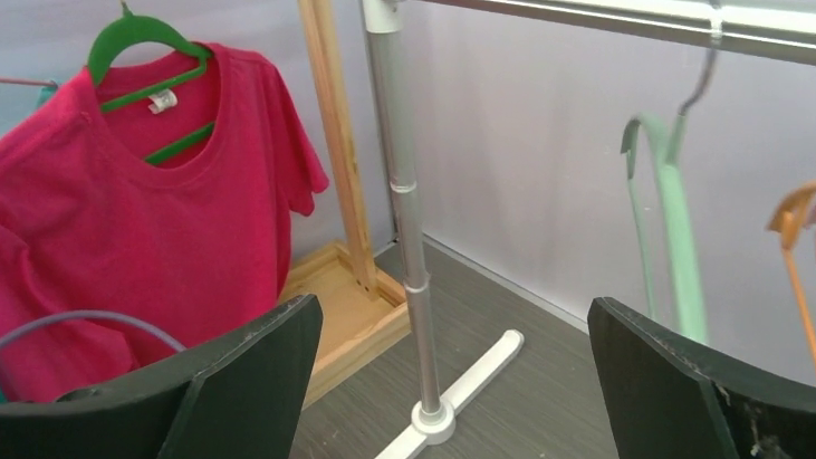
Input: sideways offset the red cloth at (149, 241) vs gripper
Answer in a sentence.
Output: Relative to the jaws, the side-to-side position of the red cloth at (149, 241) is 0.304 m to the left.
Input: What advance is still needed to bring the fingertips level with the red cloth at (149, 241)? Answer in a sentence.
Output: Along the tool axis, the red cloth at (149, 241) sits beyond the tool tip by 0.227 m.
